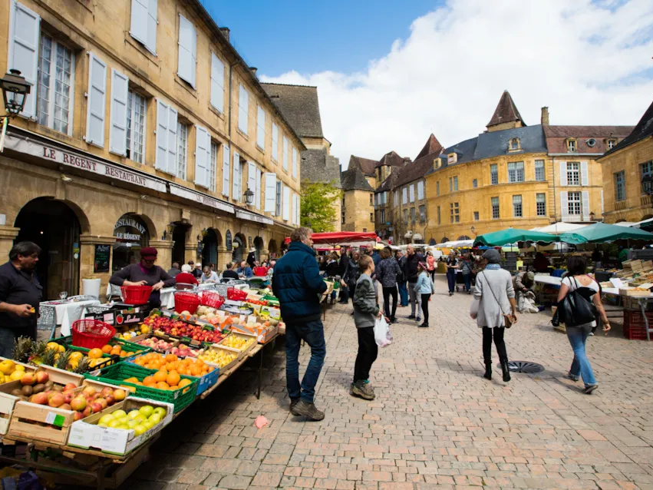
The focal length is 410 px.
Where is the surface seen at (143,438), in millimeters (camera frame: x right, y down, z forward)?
(-1143, 1213, 2554)

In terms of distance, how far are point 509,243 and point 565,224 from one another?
3.06 metres

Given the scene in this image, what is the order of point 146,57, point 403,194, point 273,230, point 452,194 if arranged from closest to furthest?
point 146,57, point 273,230, point 452,194, point 403,194

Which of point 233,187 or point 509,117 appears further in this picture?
point 509,117

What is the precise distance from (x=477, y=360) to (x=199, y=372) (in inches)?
178

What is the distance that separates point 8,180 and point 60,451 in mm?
6882

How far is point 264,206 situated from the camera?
2102cm

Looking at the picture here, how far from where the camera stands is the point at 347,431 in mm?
3980

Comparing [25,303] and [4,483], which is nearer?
[4,483]

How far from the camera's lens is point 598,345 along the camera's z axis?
7.43 m

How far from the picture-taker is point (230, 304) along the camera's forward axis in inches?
274

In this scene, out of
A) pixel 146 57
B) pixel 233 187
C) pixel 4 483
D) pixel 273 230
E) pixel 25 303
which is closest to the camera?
pixel 4 483

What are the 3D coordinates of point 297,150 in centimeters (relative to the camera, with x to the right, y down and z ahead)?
(-211, -681, 2948)

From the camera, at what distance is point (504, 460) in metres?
3.39

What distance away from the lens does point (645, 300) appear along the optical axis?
7885 mm

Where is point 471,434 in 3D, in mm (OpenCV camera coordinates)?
(1388, 1809, 3888)

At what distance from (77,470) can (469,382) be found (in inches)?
177

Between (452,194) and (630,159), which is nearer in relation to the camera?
(630,159)

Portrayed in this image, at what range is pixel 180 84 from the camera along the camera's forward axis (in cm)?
1310

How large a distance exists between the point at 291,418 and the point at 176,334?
186 cm

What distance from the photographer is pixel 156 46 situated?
39.0 feet

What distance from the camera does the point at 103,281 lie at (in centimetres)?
999

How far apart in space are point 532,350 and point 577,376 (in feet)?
5.72
